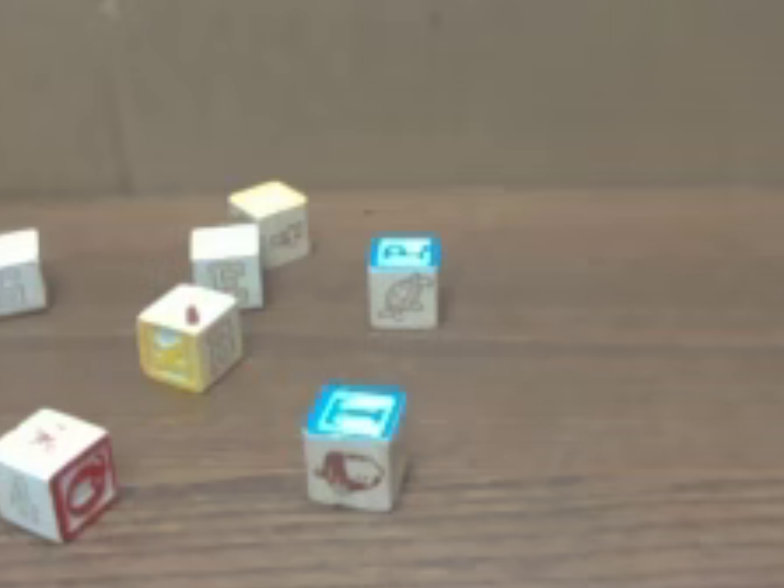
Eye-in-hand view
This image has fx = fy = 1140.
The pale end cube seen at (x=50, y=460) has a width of 45 millimetres.
